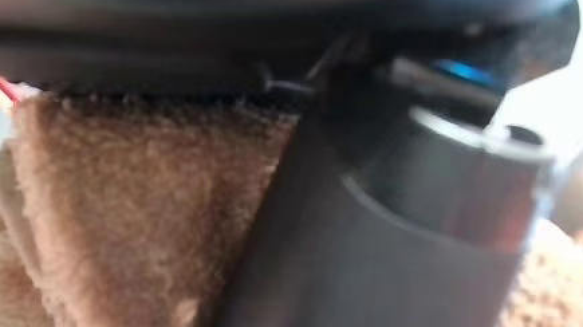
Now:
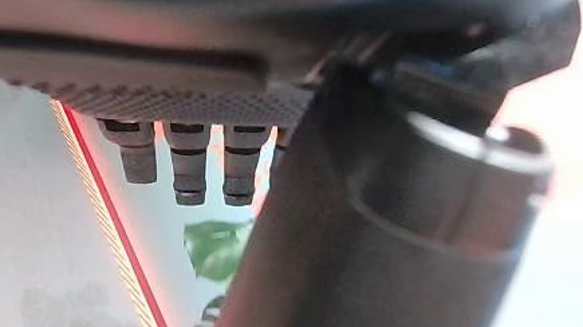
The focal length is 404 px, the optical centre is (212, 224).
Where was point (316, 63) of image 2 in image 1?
on the gripper
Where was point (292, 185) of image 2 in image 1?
on the gripper
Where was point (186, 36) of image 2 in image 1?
moved
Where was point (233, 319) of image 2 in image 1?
moved
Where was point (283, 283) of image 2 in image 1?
on the gripper
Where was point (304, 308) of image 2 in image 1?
on the gripper
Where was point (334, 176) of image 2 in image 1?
on the gripper
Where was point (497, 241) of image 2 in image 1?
on the gripper
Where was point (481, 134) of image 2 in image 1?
on the gripper
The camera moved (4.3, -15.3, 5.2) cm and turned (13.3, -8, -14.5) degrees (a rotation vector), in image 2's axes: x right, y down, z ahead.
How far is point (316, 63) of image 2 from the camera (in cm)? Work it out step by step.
Same point in image 1: it moves with the camera, so can't triangulate
Depth ≈ 6.4 cm
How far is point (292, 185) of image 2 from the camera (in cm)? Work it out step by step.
Same point in image 1: it moves with the camera, so can't triangulate
Depth ≈ 7.3 cm
